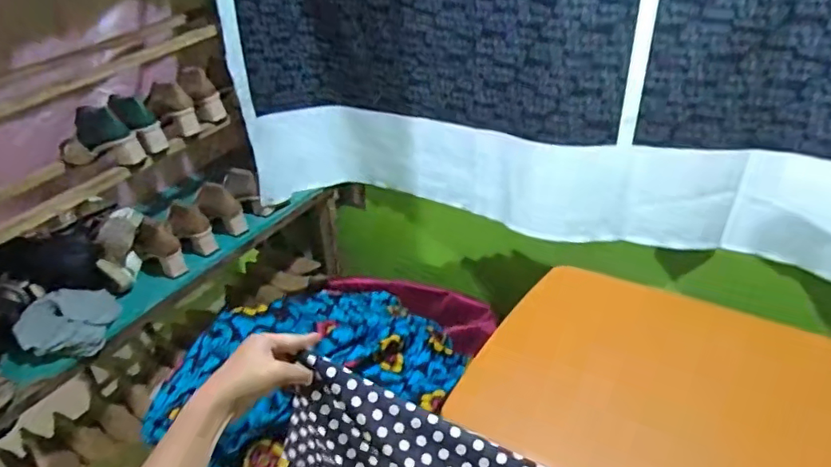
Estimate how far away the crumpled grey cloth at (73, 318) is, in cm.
120.4
